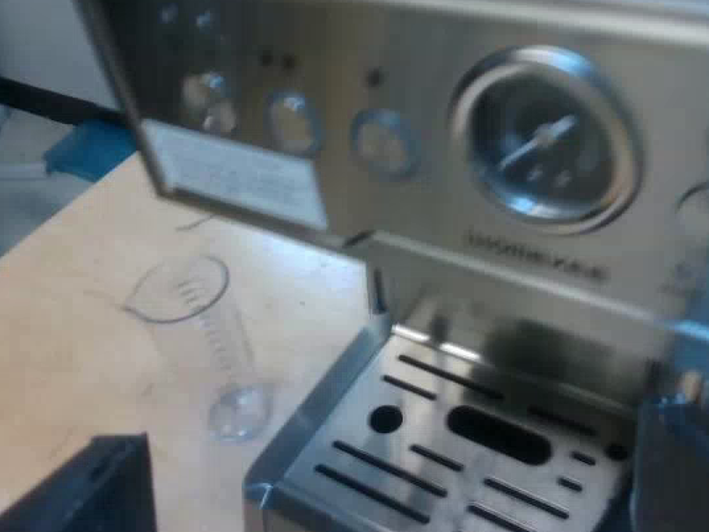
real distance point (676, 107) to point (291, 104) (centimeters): 10
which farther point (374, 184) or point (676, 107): point (374, 184)
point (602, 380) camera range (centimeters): 39
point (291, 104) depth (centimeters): 22
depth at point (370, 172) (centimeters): 22
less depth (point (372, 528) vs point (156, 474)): point (372, 528)
